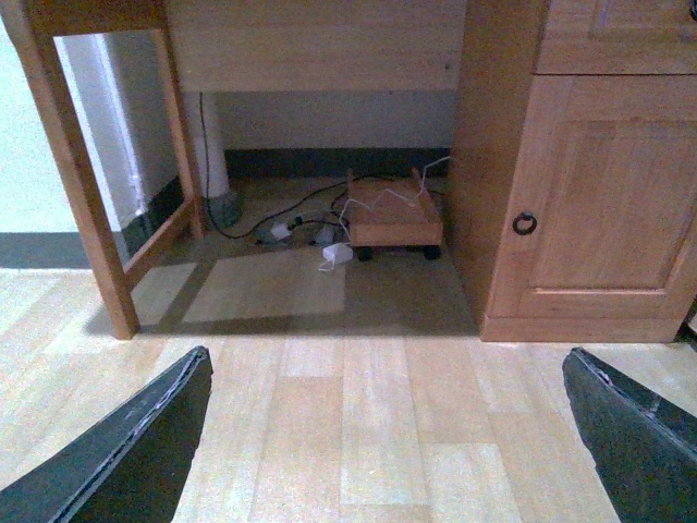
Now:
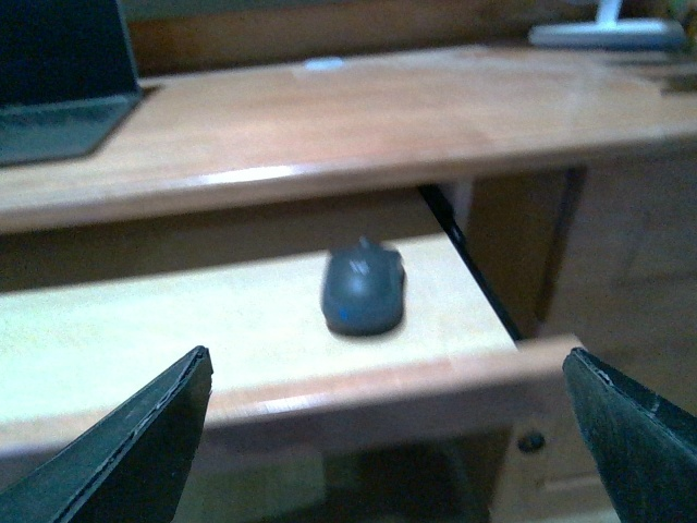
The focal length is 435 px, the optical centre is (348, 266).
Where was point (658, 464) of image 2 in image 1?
on the gripper
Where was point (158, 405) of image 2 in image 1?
on the gripper
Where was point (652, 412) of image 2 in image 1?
on the gripper
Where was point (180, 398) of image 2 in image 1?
on the gripper
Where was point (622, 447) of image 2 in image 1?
on the gripper
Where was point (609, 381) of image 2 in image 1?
on the gripper
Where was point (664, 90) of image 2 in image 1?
out of view
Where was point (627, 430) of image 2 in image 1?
on the gripper
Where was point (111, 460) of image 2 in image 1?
on the gripper
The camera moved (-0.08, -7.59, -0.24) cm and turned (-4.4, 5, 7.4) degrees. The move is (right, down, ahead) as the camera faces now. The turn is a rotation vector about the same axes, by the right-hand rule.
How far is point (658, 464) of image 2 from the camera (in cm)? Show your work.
Match in image 1: it moves with the camera, so can't triangulate
Depth: about 7.4 cm
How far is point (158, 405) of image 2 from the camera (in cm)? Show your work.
Match in image 1: it moves with the camera, so can't triangulate
Depth: about 7.8 cm
